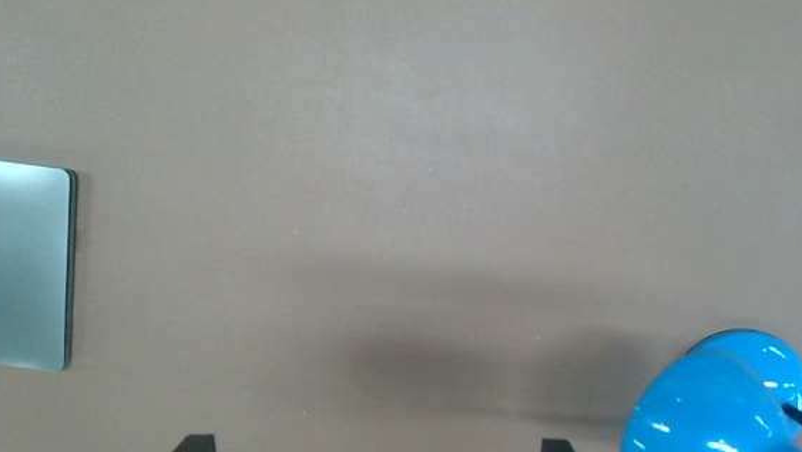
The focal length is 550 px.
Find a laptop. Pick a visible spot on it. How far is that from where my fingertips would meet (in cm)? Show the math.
Where the fingertips would meet: at (384, 451), depth ≈ 16.4 cm
Laptop: at (16, 206), depth ≈ 54.9 cm
Forward = object depth − fingertip depth = 54.9 − 16.4 = 38.5 cm
Right of the fingertips ≈ -39.6 cm
Down from the fingertips ≈ -10.4 cm
Total distance = √(forward² + right² + down²) = √(38.5² + (-39.6)² + (-10.4)²) = 56.2 cm
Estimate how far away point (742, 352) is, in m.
0.548
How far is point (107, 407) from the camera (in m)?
0.584
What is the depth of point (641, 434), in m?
0.347
